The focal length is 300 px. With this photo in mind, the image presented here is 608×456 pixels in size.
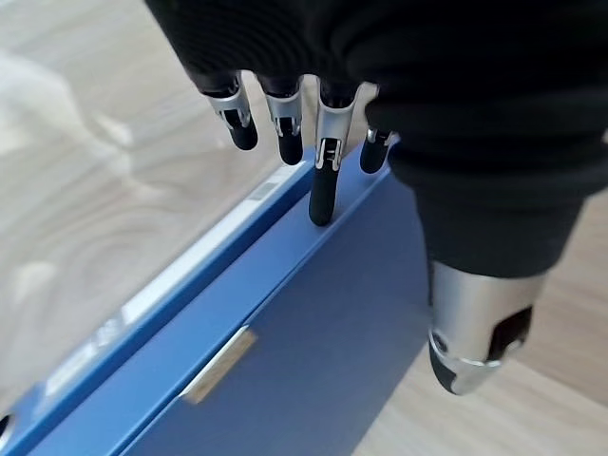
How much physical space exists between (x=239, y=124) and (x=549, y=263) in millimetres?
137

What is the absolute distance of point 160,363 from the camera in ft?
0.381

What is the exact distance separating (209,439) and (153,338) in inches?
2.03

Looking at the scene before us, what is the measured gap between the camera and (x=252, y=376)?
131mm

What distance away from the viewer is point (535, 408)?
25.7 cm

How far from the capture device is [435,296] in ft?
0.264

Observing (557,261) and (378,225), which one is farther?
(378,225)

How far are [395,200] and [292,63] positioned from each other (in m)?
0.104

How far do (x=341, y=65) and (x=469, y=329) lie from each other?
0.229ft

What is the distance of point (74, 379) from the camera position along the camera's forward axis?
0.125 meters

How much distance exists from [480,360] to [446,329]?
0.012 m

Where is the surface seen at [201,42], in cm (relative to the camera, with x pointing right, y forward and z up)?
(-2.6, 7.2, 4.9)

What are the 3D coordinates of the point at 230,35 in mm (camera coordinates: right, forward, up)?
(-18, 67, 48)

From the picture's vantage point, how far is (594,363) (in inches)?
10.06

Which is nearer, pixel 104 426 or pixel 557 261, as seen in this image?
pixel 557 261

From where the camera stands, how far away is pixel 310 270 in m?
0.128

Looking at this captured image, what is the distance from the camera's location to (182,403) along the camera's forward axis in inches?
4.28

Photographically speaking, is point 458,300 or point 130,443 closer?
point 458,300

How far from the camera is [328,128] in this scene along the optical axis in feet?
0.406

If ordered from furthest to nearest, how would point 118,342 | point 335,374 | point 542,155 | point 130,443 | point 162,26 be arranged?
point 335,374, point 118,342, point 130,443, point 162,26, point 542,155

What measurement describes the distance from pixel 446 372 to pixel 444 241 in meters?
0.047

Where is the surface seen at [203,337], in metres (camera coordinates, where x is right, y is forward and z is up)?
(-0.042, 0.117, -0.037)

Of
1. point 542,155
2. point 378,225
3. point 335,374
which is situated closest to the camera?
point 542,155
